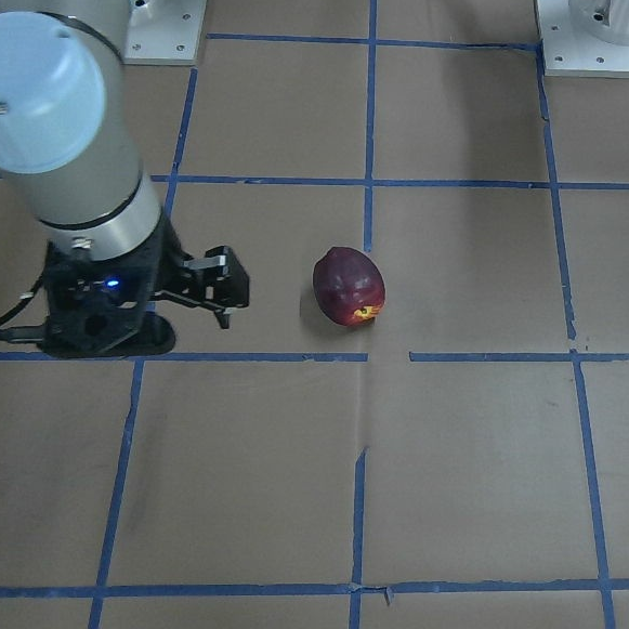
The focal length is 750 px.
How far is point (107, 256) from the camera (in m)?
0.494
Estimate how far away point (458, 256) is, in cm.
92.2
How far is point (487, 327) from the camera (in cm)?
87.4
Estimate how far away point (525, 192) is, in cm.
97.9
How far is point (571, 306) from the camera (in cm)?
89.8
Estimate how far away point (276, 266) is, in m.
0.907
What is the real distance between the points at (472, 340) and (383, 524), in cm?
22.4
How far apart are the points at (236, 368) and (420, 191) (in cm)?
31.7
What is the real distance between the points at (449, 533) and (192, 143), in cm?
58.3
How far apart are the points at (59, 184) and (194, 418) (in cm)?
44.1
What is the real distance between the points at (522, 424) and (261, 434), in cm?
28.1
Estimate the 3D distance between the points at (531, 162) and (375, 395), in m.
0.375
